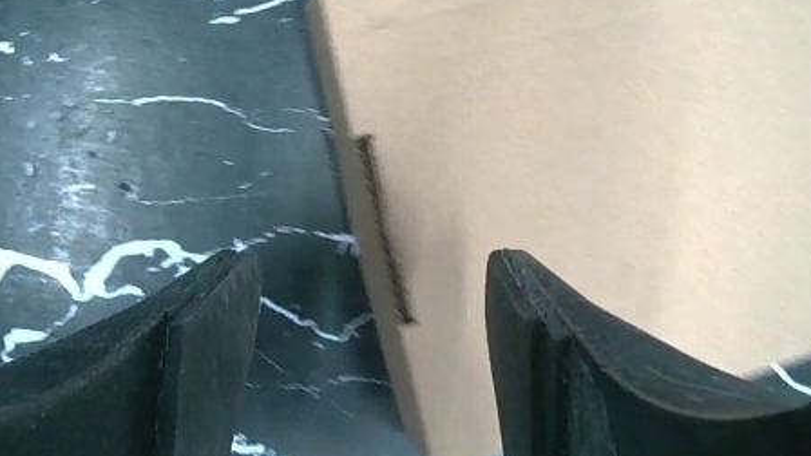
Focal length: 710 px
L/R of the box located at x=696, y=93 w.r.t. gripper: right
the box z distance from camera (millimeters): 193
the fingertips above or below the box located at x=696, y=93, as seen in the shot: below
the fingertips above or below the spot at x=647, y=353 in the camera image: above
